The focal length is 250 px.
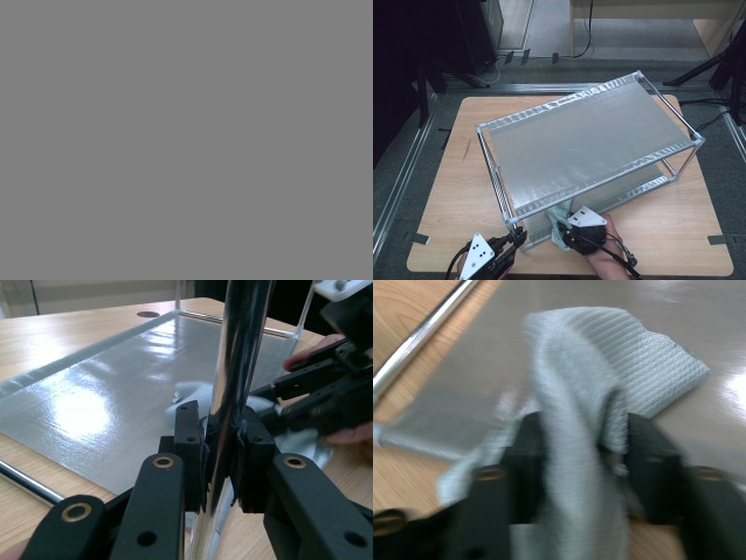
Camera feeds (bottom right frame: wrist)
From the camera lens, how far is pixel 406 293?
8.29 inches

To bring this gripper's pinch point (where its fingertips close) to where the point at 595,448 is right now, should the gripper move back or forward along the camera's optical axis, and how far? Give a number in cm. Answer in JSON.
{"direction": "back", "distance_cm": 2.1}

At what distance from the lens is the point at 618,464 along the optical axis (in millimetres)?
95

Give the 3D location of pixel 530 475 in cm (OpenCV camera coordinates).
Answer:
(-0.8, 1.6, 7.5)

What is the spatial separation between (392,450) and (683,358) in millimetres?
158

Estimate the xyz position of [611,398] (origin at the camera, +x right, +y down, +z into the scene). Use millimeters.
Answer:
(21, -9, 101)

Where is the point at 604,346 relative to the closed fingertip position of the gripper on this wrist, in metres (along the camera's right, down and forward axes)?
(0.011, -0.042, 0.008)

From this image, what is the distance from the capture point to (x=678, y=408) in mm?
119

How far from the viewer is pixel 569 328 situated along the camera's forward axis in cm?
11.1

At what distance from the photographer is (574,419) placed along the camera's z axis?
3.69 inches

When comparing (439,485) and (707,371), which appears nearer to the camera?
(439,485)

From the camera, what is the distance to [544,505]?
0.276ft

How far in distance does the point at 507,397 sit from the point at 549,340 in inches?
1.67

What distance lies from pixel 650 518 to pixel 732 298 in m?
0.19

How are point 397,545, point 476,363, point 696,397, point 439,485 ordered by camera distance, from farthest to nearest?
1. point 476,363
2. point 696,397
3. point 439,485
4. point 397,545

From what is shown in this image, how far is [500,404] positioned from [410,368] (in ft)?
0.24

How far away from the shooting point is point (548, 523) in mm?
83

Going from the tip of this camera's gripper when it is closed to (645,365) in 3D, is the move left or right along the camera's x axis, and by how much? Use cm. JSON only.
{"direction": "right", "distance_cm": 3.2}

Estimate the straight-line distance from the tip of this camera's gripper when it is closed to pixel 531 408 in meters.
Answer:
0.03

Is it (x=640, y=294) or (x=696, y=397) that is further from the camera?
(x=640, y=294)

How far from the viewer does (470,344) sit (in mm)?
171

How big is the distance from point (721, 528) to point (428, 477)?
0.12m

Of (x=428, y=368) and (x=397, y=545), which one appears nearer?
(x=397, y=545)

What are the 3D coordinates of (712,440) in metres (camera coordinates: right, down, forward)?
(0.070, 0.009, 0.114)

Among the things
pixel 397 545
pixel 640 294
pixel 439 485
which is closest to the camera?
pixel 397 545

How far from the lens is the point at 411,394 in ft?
0.49
